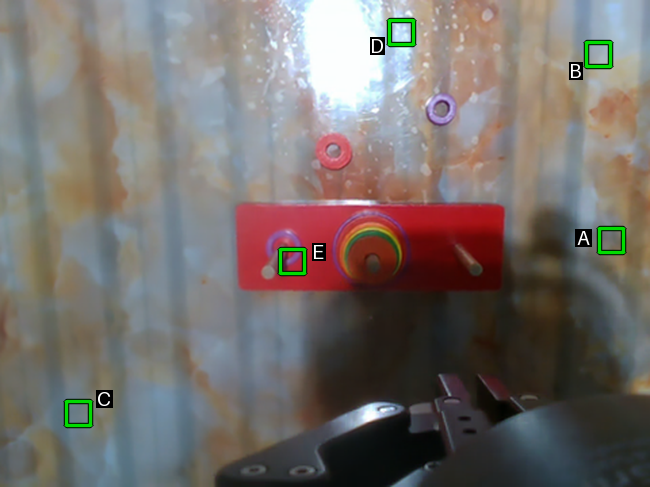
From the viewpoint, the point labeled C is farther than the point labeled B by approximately 0.07m.
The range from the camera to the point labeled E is 0.41m.
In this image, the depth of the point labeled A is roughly 0.41m.
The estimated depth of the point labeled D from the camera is 0.39m.
